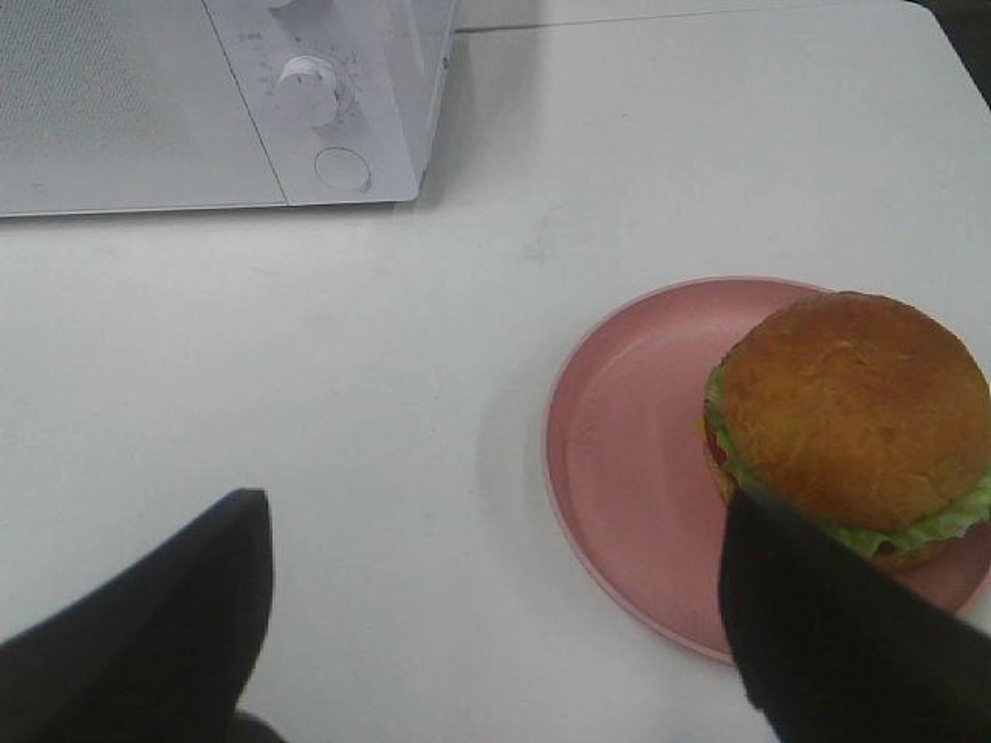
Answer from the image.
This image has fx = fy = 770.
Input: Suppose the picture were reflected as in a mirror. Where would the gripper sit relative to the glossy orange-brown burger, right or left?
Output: right
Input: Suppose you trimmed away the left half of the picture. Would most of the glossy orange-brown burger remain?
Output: yes
